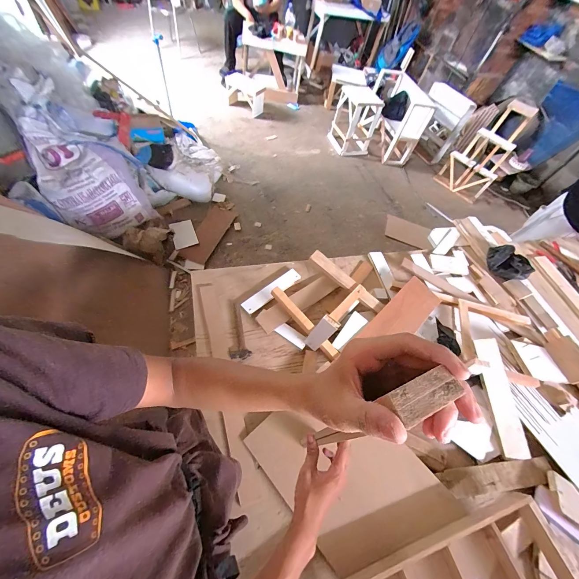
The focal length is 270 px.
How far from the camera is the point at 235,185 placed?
233.3cm

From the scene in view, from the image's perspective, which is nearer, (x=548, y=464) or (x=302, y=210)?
(x=548, y=464)

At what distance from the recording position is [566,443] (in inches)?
30.34

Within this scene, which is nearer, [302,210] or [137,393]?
[137,393]

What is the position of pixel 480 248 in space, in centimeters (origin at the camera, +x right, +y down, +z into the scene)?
(90.6, -19.3, 125.5)

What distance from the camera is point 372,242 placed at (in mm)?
2301

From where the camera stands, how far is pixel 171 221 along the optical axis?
2.028m

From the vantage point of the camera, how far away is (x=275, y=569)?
0.358 meters

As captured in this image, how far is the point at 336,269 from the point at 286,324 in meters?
0.278

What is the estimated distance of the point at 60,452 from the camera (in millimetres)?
220

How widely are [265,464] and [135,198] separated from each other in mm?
1678

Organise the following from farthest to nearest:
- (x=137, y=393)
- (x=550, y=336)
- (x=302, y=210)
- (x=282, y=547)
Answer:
(x=302, y=210) → (x=550, y=336) → (x=282, y=547) → (x=137, y=393)

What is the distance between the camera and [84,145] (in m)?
1.491

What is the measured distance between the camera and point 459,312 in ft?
3.040

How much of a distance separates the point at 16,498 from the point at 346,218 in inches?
90.47

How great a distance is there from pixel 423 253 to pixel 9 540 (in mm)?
1324

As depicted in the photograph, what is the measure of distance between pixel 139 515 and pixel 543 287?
1543 millimetres

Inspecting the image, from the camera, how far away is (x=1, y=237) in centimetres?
84.7

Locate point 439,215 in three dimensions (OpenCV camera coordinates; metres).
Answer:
(1.430, -0.710, 2.535)

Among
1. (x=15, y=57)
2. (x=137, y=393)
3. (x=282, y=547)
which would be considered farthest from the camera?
(x=15, y=57)

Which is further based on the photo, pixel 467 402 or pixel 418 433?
pixel 418 433

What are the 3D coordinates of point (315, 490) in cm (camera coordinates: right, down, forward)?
(4.2, 32.0, 42.2)

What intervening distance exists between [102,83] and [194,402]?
2246 millimetres
